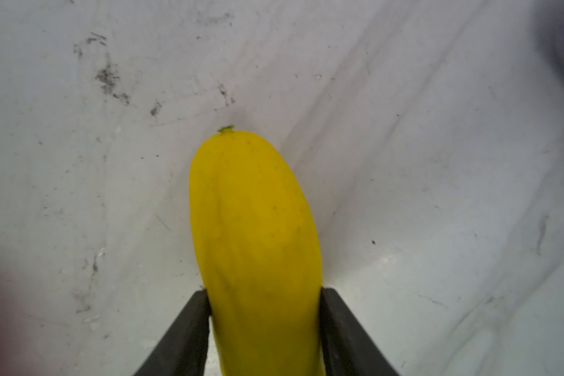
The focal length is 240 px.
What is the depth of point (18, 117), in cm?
15.4
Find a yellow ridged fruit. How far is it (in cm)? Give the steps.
Location: (251, 218)
Endpoints: (200, 269), (319, 249)
Span in pixels = sqrt((319 - 200)^2 + (269 - 249)^2) = 121 px
Actual span: about 4.4 cm
Depth = focal length * actual span / span in pixels = 240 * 4.4 / 121 = 8.7 cm
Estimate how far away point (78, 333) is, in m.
0.148
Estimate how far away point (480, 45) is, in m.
0.131
